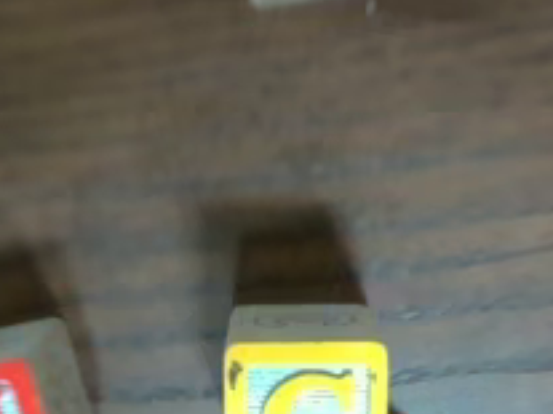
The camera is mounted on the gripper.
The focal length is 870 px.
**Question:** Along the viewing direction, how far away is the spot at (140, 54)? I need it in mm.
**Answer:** 181 millimeters

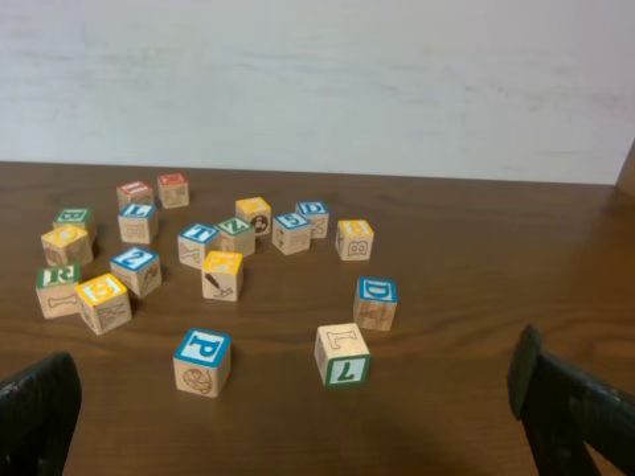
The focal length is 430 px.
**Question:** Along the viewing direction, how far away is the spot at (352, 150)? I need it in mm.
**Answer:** 623 millimeters

